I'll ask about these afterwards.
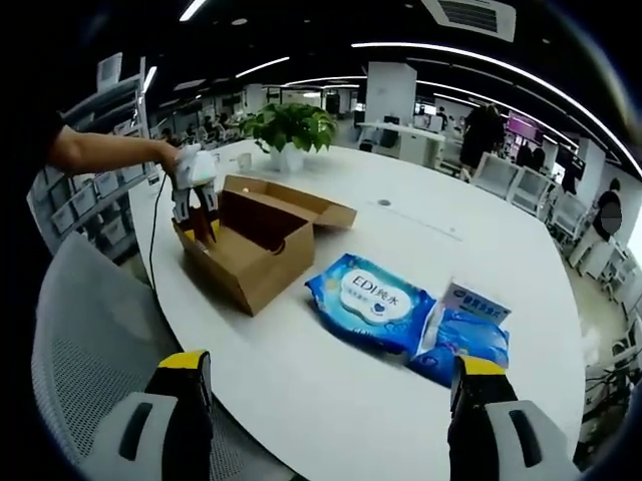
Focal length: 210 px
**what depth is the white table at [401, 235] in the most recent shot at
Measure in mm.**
roughly 468 mm

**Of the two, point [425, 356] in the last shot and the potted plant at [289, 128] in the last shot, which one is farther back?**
the potted plant at [289, 128] in the last shot

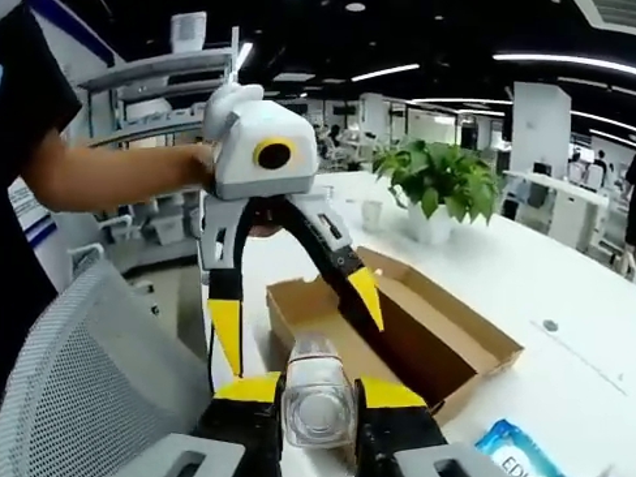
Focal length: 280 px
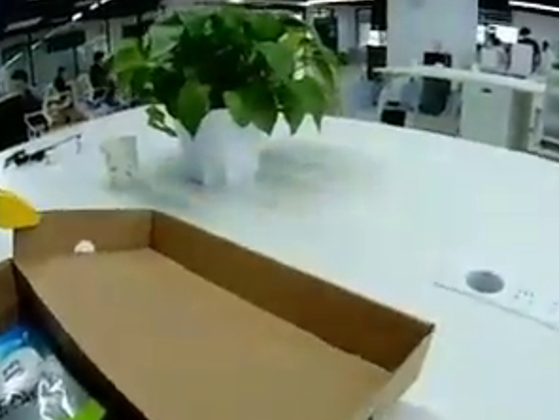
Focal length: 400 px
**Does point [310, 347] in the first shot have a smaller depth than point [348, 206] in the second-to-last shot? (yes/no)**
yes

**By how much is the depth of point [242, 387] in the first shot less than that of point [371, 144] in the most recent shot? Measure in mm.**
642 mm

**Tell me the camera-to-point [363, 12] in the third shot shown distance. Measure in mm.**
roughly 5455 mm

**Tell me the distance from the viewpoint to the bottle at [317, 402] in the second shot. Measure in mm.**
roughly 83 mm

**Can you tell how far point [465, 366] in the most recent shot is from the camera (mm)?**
roughly 265 mm

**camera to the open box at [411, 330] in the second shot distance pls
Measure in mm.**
roughly 340 mm

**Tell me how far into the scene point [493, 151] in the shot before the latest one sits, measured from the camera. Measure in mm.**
roughly 4664 mm

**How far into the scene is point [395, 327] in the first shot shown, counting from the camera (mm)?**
roughly 256 mm

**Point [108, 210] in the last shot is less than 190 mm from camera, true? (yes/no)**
no

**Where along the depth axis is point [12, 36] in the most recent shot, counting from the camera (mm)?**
roughly 4960 mm

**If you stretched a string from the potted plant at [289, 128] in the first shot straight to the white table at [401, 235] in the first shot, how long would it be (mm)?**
roughly 551 mm

